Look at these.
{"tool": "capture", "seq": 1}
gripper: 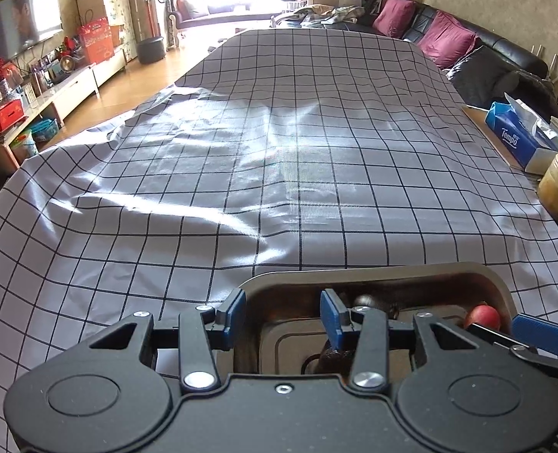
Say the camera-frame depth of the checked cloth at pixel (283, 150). 353 mm
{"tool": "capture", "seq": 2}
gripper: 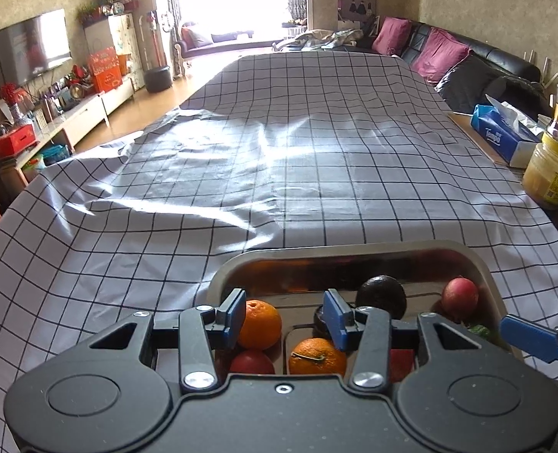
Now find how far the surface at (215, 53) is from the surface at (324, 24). 1610 mm
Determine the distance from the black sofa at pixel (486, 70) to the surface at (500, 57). 1082 mm
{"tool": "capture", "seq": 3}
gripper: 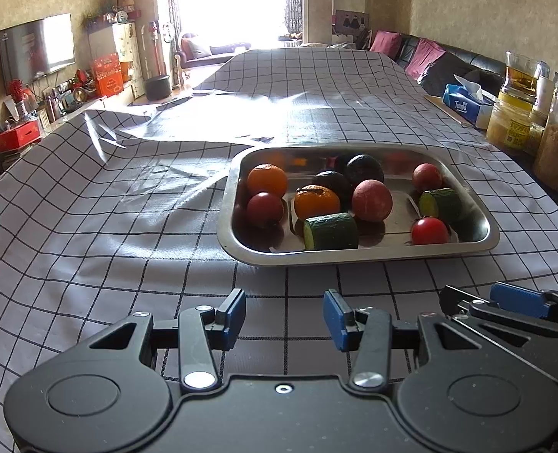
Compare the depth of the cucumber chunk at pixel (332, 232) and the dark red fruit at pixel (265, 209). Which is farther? the dark red fruit
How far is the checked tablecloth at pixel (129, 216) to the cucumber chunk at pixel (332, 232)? 218 mm
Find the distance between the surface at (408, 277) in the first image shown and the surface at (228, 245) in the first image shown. 164 mm
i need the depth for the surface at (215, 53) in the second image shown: 3579 mm
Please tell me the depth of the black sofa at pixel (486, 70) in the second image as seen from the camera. 609 mm
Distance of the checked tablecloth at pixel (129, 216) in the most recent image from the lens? 285 mm
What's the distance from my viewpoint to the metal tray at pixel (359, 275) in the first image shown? 214 mm
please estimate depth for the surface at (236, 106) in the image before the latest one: 588 mm
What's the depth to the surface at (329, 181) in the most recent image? 270 mm
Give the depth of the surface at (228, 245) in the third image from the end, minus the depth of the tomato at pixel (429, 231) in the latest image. 52 mm
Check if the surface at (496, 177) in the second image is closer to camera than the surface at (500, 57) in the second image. yep
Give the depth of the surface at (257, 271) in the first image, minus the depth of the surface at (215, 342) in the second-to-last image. 144 mm
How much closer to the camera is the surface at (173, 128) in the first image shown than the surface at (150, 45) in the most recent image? 2848 mm
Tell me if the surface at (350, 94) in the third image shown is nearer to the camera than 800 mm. yep
